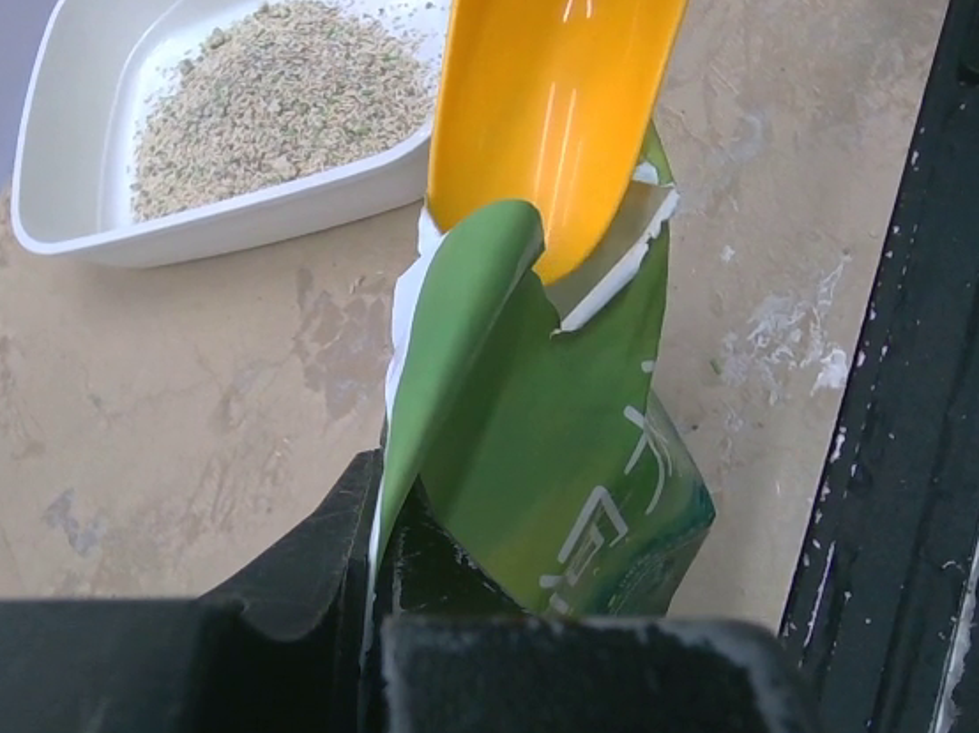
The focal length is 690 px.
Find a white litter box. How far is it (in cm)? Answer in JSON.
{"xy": [133, 15], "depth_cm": 57.8}
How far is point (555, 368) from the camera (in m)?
0.159
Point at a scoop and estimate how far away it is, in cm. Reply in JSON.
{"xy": [564, 22], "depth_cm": 18.3}
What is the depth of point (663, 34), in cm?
17.0
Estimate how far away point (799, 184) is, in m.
0.374
